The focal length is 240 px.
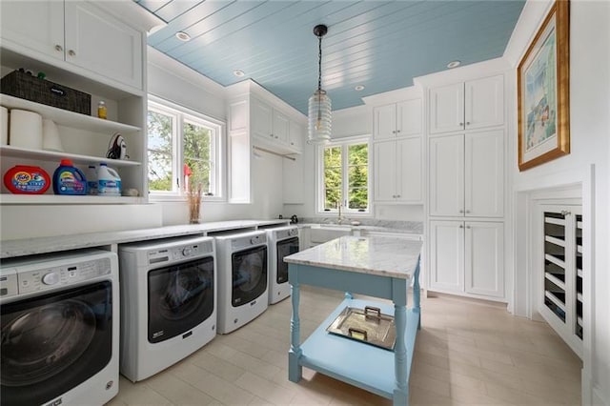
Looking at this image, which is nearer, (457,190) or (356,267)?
(356,267)

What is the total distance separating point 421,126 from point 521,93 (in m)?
1.05

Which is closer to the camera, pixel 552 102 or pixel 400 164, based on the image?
pixel 552 102

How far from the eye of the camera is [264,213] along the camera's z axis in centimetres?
403

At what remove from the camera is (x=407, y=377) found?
1.37m

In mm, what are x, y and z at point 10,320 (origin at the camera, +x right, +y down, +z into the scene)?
(-1367, 547, 1113)

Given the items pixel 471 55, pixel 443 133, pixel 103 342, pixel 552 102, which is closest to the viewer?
pixel 103 342

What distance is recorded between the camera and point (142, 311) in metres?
1.62

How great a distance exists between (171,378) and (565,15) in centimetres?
357

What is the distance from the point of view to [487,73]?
270cm

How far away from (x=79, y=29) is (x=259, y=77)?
1.64 m

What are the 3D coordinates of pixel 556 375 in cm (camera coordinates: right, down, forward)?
(175, 120, 167)

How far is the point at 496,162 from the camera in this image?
2695 millimetres

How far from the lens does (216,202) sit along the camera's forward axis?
311 centimetres

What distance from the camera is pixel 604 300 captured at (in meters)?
1.25

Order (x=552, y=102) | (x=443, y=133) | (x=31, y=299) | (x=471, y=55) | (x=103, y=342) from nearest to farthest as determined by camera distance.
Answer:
(x=31, y=299)
(x=103, y=342)
(x=552, y=102)
(x=471, y=55)
(x=443, y=133)

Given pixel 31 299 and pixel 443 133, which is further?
pixel 443 133

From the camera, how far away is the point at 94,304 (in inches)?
55.4

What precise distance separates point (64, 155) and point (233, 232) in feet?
4.91

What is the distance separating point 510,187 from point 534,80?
3.52ft

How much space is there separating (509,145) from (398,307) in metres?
2.46

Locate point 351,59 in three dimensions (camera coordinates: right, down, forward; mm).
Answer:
(492, -1525, 2547)

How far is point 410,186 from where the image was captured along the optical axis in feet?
11.0
